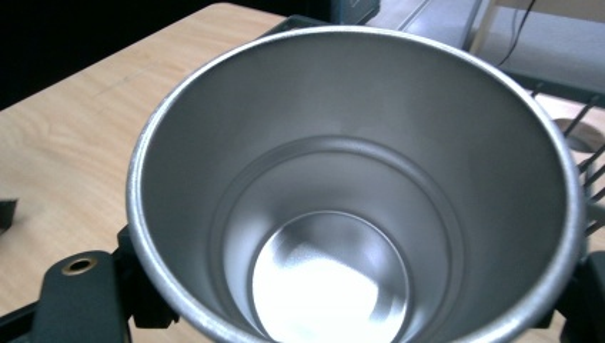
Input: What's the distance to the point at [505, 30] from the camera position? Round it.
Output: About 1.75 meters
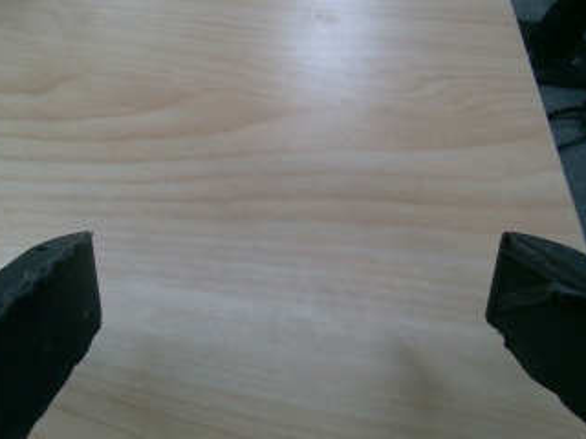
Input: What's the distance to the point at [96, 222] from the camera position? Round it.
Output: About 0.13 meters
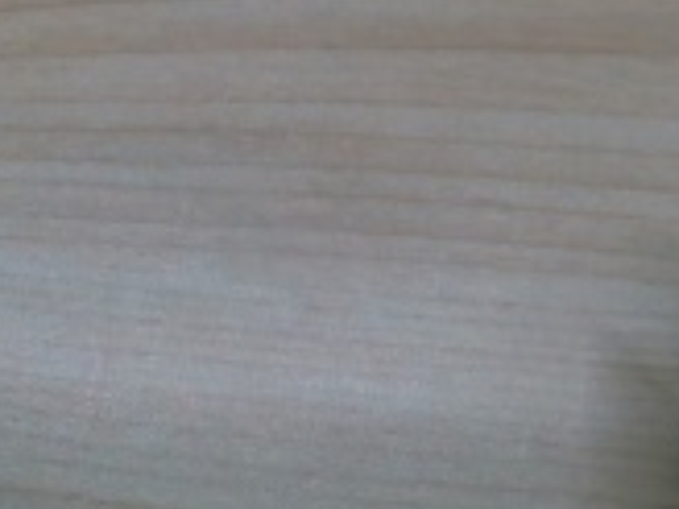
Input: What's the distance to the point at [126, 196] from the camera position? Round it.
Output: About 0.11 meters
